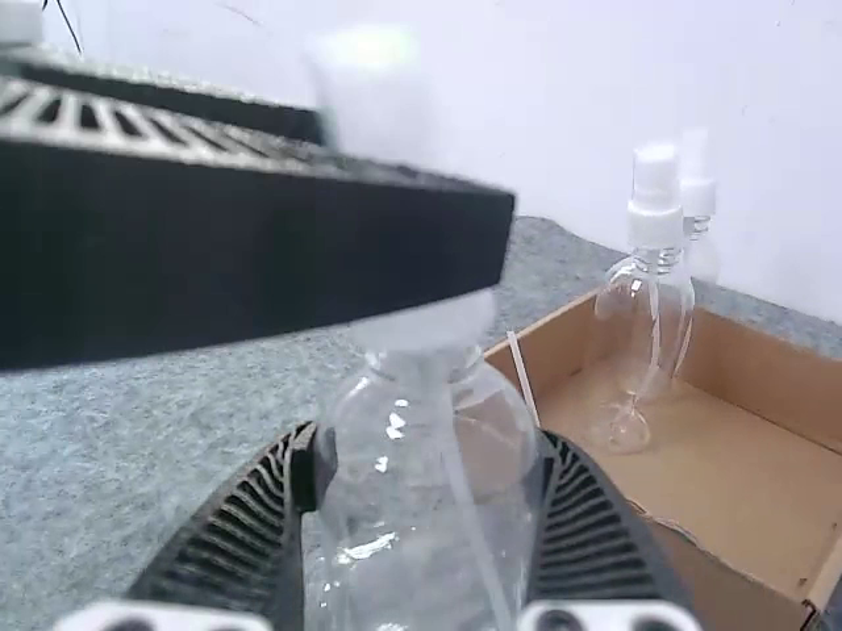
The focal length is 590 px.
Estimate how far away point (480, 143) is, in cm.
57.5
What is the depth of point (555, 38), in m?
0.49
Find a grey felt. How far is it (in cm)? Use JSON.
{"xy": [115, 450], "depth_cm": 29.3}
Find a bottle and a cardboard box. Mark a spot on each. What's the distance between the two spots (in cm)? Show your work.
Bottle: at (645, 299), depth ~ 26.5 cm
Cardboard box: at (734, 485), depth ~ 28.7 cm
Gap in the image plane ~ 10.3 cm
Depth gap = 28.7 - 26.5 = 2.2 cm
Distance = sqrt(gap in the image plane**2 + depth gap**2) = sqrt(10.3**2 + 2.2**2) = 10.5 cm
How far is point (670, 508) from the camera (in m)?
0.27
